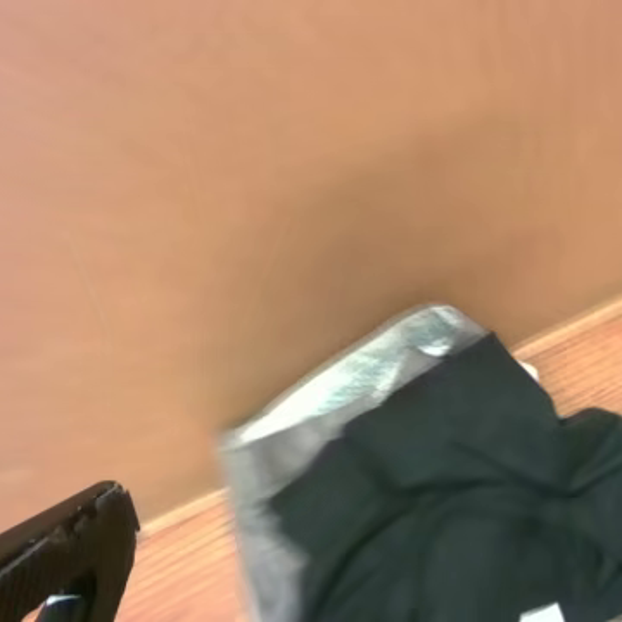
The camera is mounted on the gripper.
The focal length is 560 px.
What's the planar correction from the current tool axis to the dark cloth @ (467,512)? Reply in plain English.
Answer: To center the dark cloth @ (467,512) on the tool axis, the gripper moves 4.8 cm to the right and 21.9 cm down.
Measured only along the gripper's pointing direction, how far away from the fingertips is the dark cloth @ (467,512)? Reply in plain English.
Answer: Measured along the approach axis, the fingertips are short of the dark cloth @ (467,512) by 22.3 cm.
